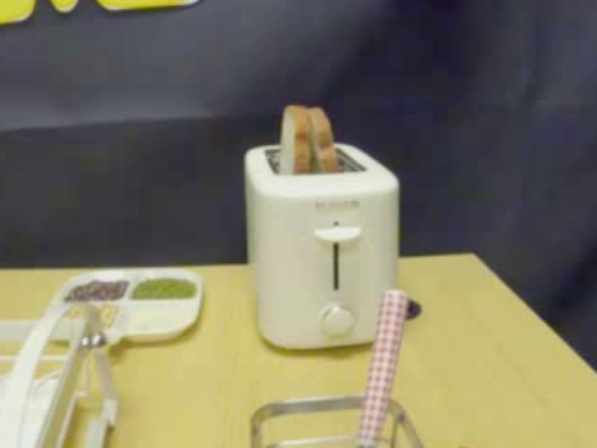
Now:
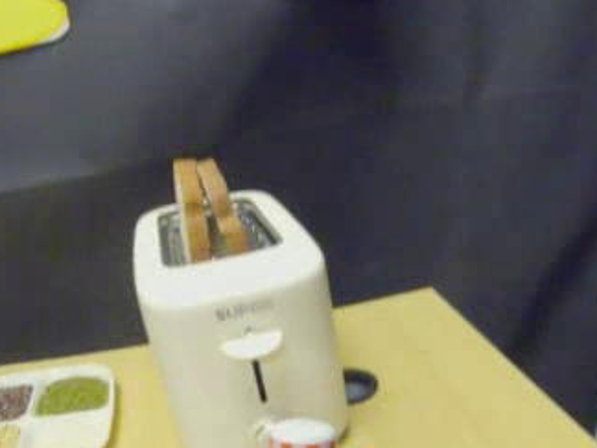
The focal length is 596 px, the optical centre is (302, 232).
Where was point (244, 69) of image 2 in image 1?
[345, 49]
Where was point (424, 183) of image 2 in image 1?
[481, 168]
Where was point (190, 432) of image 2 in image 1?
[271, 308]
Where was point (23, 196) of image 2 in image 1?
[141, 130]
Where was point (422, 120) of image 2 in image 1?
[487, 114]
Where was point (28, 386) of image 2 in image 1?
[124, 281]
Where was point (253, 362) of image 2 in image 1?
[336, 248]
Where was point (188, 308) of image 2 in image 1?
[291, 198]
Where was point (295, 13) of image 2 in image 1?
[393, 10]
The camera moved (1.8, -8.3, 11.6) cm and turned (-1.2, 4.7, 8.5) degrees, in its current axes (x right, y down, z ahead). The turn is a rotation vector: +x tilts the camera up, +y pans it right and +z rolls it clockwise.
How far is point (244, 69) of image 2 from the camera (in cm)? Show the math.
Same point in image 1: (345, 49)
Lens distortion: too large to triangulate
Depth by eye ≈ 62.5 cm
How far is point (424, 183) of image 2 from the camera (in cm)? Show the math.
Same point in image 1: (481, 168)
Lens distortion: too large to triangulate
Depth by eye ≈ 70.7 cm
